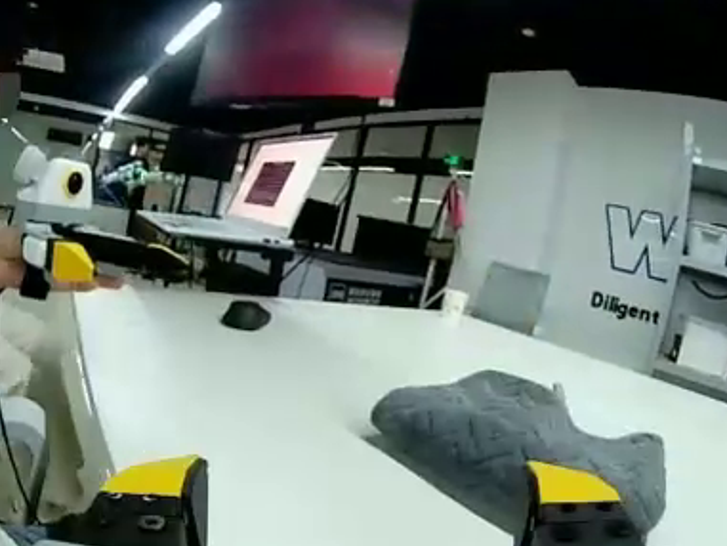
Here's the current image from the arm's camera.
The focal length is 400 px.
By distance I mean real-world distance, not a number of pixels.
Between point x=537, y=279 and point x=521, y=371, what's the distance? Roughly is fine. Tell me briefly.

Approximately 197 cm.

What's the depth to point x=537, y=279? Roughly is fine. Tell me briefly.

Maybe 249 cm.

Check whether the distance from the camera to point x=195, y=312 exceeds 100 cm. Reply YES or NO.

NO

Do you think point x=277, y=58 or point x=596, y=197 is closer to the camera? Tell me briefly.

Point x=277, y=58, it seems.

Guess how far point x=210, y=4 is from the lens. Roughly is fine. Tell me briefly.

Around 283 cm.

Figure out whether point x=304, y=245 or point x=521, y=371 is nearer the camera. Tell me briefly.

Point x=521, y=371 is nearer.

